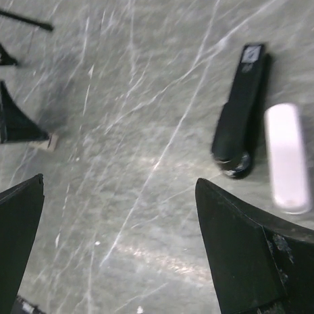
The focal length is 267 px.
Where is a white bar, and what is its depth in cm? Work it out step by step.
Location: (289, 158)
Opposite edges: (280, 104), (293, 214)
Size in the image = sqrt((293 - 280)^2 + (214 - 104)^2) = 111 px
Real size: about 10.5 cm
Distance from the camera = focal length * real size / size in the image = 267 * 10.5 / 111 = 25.3 cm
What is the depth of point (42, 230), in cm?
46.7
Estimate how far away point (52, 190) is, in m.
0.475
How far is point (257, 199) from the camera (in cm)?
28.7
